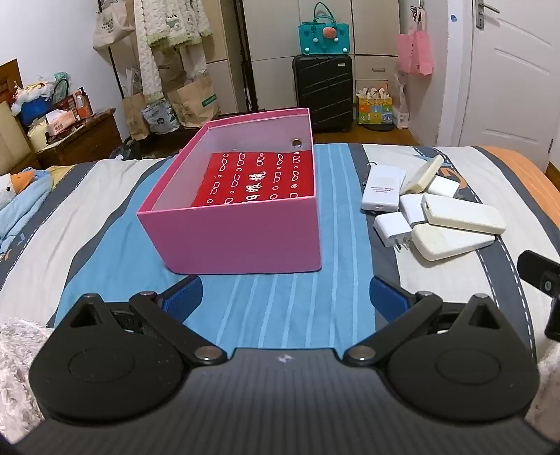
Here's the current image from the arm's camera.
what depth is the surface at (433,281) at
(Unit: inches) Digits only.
10.3
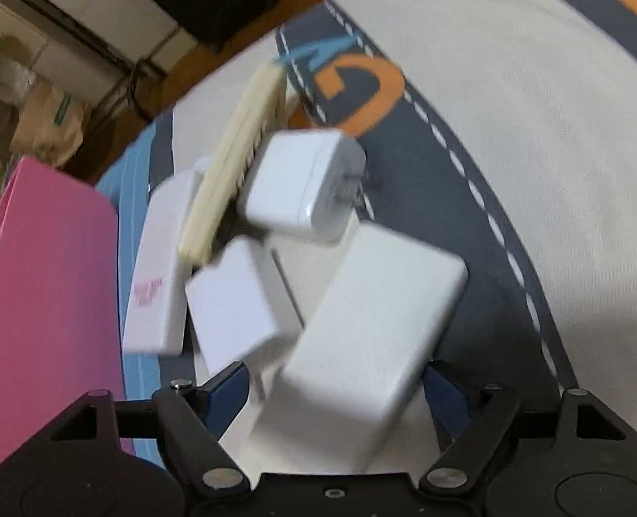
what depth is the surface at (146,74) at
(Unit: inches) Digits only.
53.8
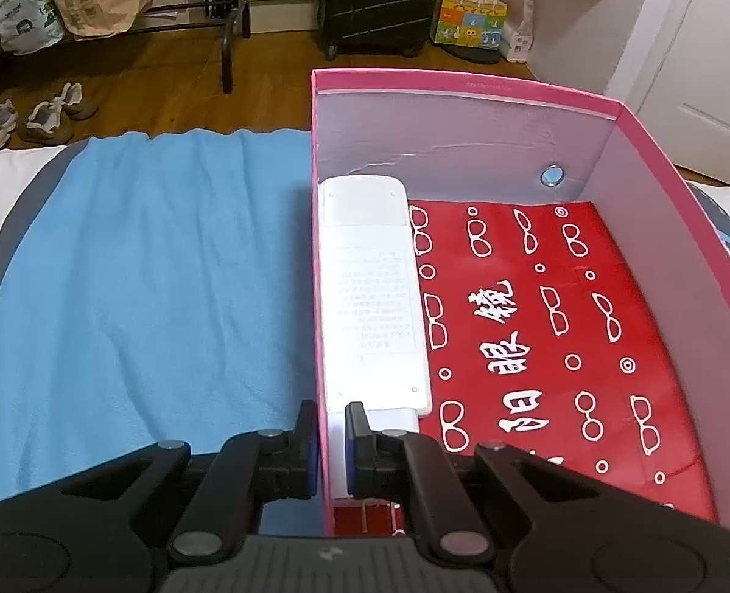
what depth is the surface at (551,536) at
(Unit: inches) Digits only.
2.3
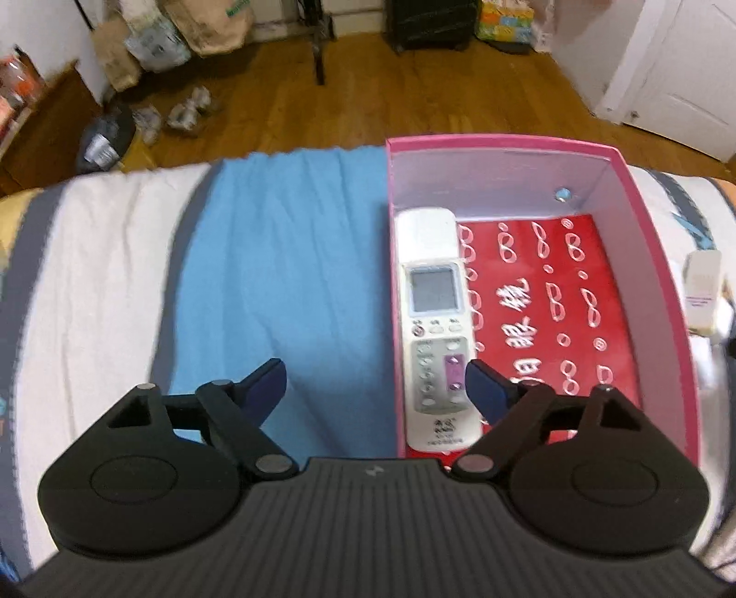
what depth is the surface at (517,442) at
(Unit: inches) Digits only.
2.5
